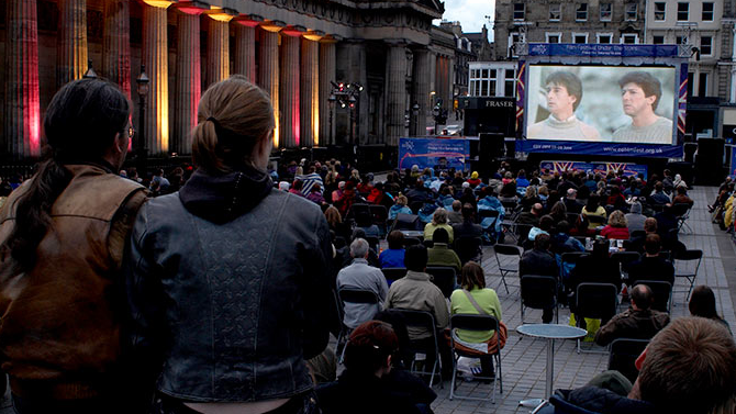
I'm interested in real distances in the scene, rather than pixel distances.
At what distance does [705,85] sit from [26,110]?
58.6 m

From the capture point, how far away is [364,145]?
5824 cm

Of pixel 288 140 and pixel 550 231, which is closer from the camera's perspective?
pixel 550 231

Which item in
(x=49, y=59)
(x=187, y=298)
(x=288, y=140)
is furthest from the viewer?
(x=288, y=140)

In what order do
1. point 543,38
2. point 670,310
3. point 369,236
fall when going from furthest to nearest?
point 543,38, point 369,236, point 670,310

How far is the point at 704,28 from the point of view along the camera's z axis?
70.9 metres

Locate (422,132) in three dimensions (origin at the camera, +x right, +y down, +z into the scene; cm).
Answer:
(402, -553, 6321)

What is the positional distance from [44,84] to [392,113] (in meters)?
28.9

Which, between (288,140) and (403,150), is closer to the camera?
(403,150)

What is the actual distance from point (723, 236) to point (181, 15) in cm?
2513

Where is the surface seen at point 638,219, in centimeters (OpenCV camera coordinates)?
(589, 26, 1862)

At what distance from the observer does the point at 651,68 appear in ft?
133

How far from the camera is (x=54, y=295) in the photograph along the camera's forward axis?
9.32 feet

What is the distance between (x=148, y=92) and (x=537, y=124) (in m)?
18.8

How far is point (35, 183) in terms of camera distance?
2.92m

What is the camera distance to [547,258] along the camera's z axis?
1349 centimetres

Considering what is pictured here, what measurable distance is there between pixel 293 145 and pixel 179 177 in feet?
92.4

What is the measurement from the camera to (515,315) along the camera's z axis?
14523 mm

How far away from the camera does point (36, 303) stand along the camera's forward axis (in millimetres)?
2853

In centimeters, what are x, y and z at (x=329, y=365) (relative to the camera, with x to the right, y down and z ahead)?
(-31, 127, 690)

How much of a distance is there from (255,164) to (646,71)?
133ft

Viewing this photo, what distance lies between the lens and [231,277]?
109 inches
